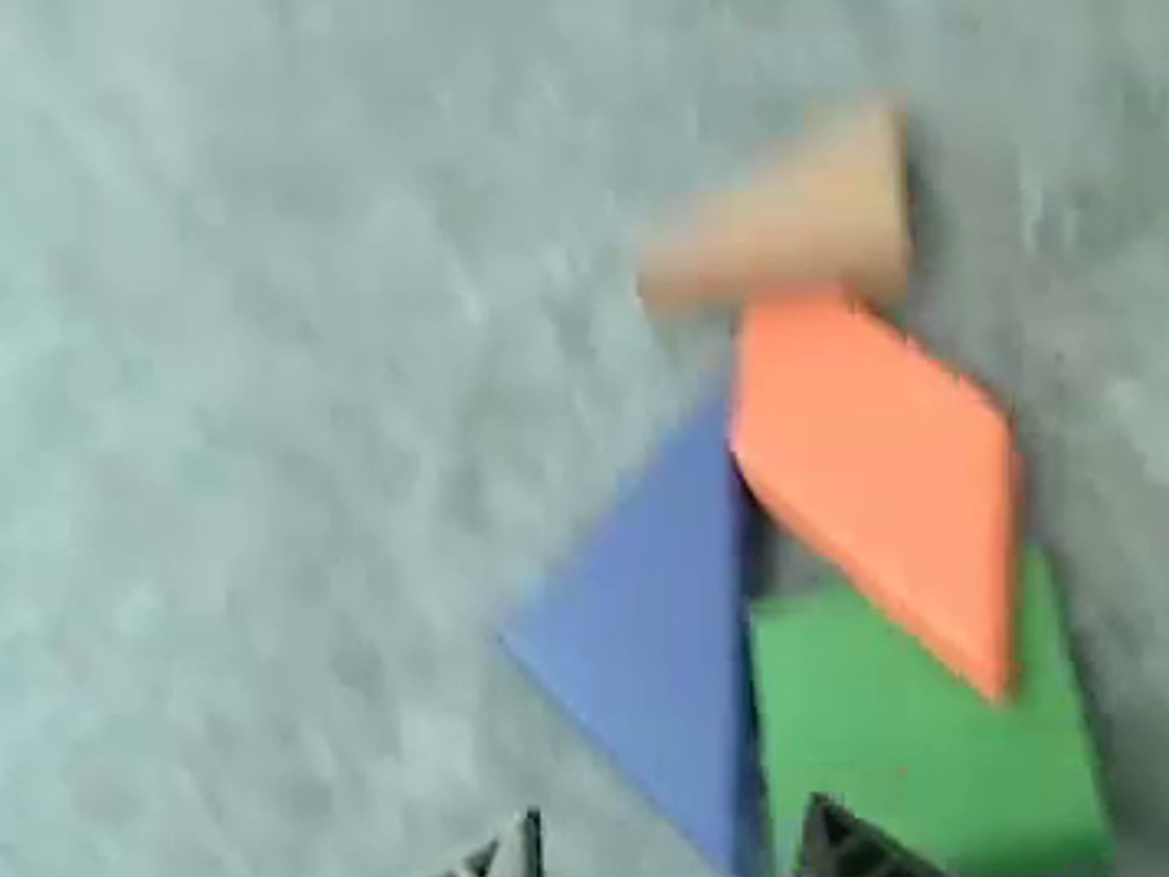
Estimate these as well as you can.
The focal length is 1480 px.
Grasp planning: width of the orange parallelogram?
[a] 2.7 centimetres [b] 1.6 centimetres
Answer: [a]
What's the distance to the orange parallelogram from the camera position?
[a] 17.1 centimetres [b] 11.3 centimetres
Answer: [a]
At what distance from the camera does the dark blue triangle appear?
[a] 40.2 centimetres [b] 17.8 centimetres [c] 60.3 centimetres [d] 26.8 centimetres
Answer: [b]
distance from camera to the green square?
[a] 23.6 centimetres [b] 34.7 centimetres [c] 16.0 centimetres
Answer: [c]
